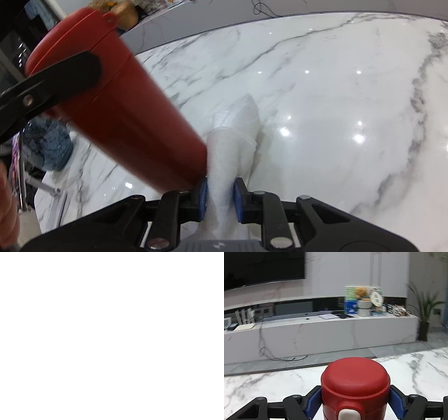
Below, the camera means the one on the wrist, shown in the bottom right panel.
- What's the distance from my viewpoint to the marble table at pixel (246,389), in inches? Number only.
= 14.0
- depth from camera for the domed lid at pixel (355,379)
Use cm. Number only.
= 11.7
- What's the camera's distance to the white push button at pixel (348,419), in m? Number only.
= 0.108
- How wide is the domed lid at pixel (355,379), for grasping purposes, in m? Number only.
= 0.053
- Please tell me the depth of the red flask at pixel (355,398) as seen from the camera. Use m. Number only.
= 0.110
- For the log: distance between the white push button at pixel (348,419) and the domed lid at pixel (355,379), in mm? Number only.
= 30
